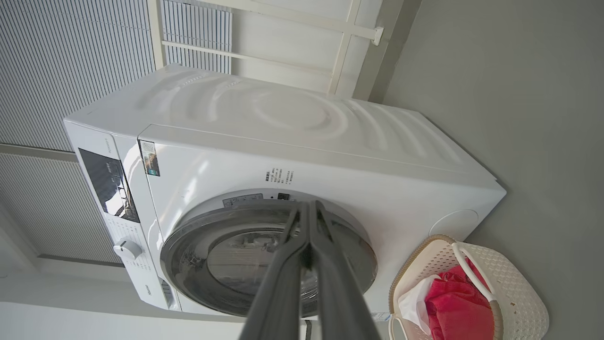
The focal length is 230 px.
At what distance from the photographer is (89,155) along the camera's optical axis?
17.31 inches

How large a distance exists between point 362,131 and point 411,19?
2.718ft

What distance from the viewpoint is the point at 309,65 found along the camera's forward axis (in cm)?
137.4

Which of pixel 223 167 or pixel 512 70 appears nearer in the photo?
pixel 223 167

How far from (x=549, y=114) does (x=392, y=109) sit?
0.476 m

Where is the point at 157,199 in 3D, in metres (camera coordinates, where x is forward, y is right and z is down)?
(0.482, -0.303, 0.022)

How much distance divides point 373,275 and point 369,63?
1.186 m

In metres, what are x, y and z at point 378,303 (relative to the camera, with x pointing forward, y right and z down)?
(0.750, 0.251, 0.375)

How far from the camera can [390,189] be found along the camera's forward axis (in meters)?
0.479

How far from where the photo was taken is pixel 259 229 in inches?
18.96

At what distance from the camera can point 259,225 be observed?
463mm

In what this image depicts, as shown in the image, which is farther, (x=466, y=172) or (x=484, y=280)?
(x=466, y=172)

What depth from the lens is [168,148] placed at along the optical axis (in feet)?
1.382

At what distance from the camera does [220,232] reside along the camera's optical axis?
476 millimetres

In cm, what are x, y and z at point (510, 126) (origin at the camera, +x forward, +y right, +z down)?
(53.6, 50.4, -15.1)

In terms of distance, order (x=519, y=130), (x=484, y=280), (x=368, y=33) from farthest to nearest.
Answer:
(x=368, y=33) > (x=519, y=130) > (x=484, y=280)

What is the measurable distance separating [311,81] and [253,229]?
46.83 inches

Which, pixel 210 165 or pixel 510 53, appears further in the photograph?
pixel 510 53

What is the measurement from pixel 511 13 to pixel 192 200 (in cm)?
90.0

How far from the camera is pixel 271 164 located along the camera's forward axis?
43.8cm

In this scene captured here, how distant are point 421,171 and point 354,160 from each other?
14.9 centimetres

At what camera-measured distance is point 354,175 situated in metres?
0.457

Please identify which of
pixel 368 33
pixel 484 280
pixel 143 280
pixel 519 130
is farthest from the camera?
pixel 368 33
